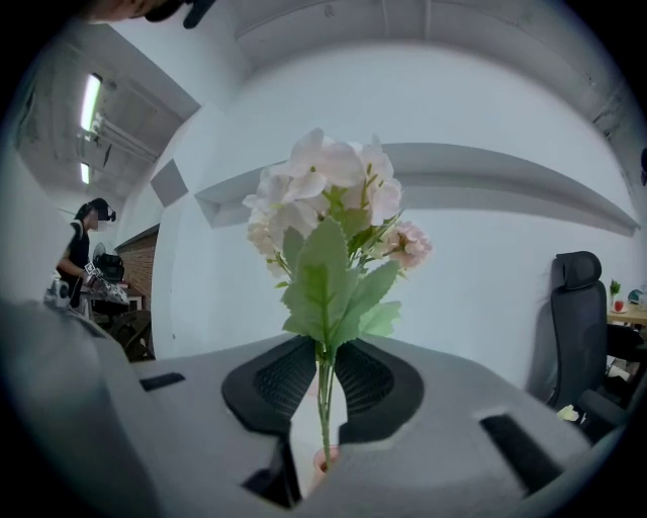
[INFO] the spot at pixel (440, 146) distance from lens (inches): 14.3
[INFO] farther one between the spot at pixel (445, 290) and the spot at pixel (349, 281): spot at pixel (445, 290)
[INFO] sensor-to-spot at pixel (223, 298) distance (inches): 26.6
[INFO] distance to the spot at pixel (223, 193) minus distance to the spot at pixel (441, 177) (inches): 8.0
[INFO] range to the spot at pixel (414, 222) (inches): 19.5
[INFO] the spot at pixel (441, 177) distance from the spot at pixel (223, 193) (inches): 40.5
